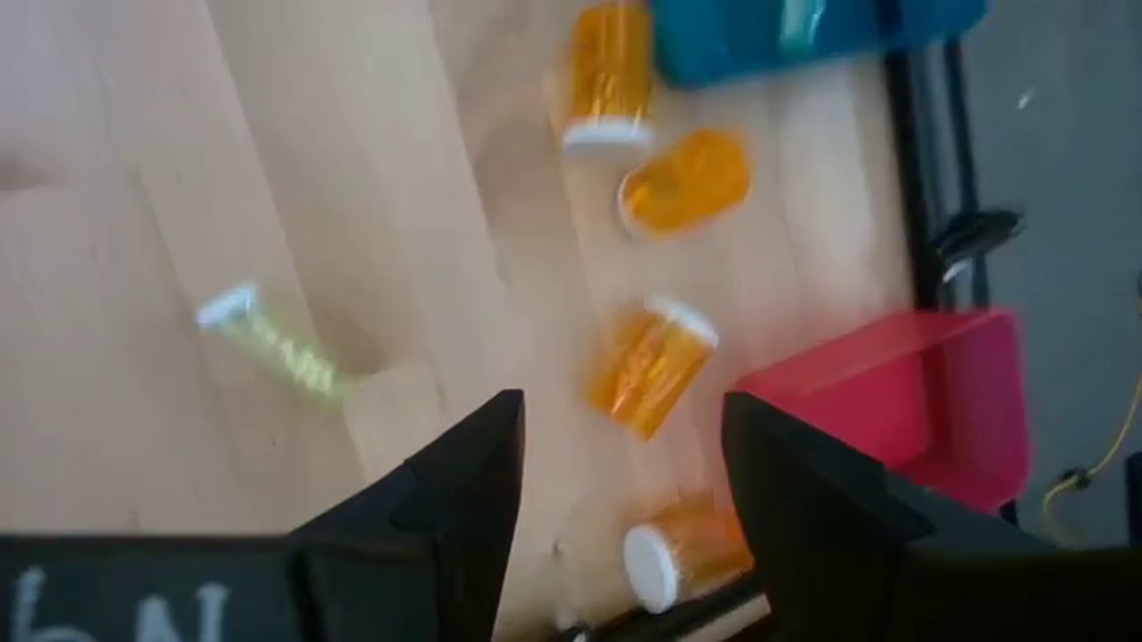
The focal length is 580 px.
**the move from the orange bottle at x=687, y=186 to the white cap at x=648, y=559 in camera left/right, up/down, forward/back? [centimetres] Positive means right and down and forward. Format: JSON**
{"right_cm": -1.0, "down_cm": 20.1, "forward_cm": 6.2}

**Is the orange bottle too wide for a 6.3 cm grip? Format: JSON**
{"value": false}

